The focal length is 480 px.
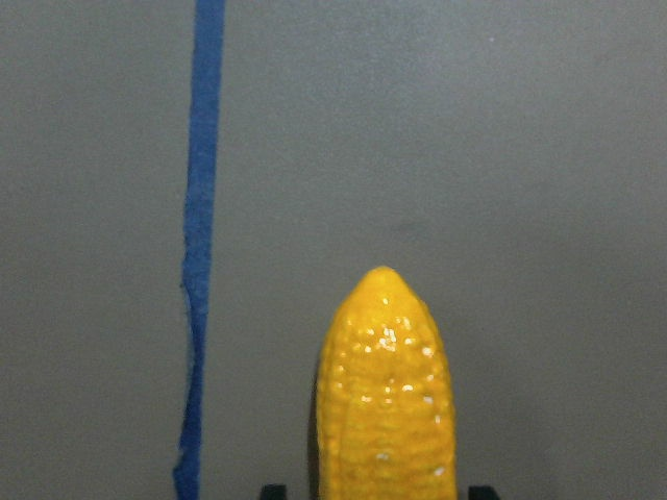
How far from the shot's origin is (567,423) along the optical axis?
0.166 m

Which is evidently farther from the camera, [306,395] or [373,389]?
[306,395]

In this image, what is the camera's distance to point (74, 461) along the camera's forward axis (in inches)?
6.49

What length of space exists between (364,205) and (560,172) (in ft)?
0.222

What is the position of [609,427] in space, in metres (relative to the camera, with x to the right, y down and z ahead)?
(0.095, 0.062, 0.166)

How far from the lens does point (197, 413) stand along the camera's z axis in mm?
164

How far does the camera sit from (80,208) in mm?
163

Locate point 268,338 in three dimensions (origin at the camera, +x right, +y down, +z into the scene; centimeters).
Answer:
(-2.3, 3.1, 16.4)

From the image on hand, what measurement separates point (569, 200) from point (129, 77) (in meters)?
0.155

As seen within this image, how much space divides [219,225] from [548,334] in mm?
118

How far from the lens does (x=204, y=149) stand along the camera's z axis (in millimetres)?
163

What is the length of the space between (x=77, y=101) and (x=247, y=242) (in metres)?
0.074

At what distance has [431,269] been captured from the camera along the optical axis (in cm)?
16.4

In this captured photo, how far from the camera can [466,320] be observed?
165 mm

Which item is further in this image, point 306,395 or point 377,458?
point 306,395

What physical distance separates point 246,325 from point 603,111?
0.142 metres

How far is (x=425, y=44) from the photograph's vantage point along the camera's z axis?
0.534 ft

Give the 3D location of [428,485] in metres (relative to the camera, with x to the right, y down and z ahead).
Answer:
(0.024, 0.061, 0.123)

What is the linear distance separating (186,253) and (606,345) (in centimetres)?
14.7

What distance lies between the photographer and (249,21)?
16.2 centimetres

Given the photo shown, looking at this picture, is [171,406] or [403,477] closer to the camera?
[403,477]
